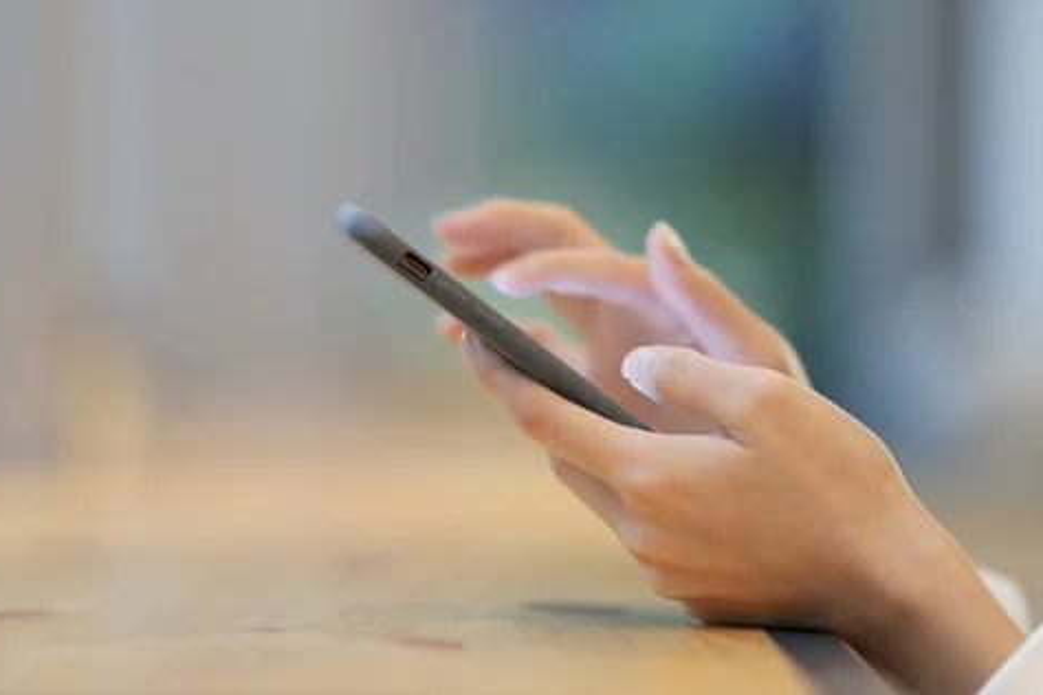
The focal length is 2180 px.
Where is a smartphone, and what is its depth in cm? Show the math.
Location: (478, 315)
Endpoints: (337, 210), (648, 427)
Size in pixels = sqrt((648 - 337)**2 + (427 - 210)**2) = 379 px
Actual size ~ 12.3 cm
Depth = focal length * actual size / size in pixels = 2180 * 12.3 / 379 = 70.7 cm
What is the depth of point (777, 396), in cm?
67.3
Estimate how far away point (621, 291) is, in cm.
85.3
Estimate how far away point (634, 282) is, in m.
0.846
